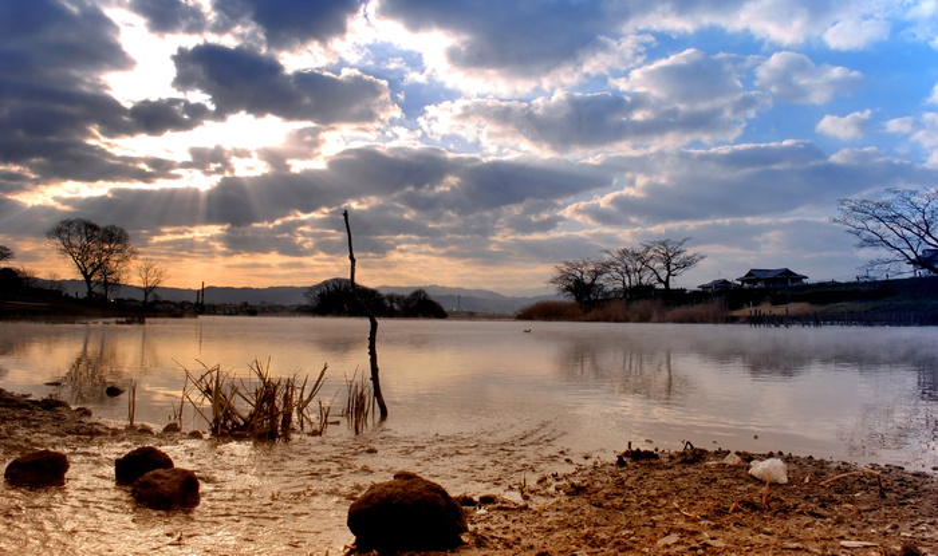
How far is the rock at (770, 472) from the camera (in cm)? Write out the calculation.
Opposite edges: (749, 468), (787, 472)
Real size ≈ 33.1 cm
Size in the image = √((787 - 749)² + (472 - 468)²) = 38 px
Focal length ≈ 600 px
Distance = focal length × real size / size in the image = 600 × 33.1 / 38 = 522.6 cm
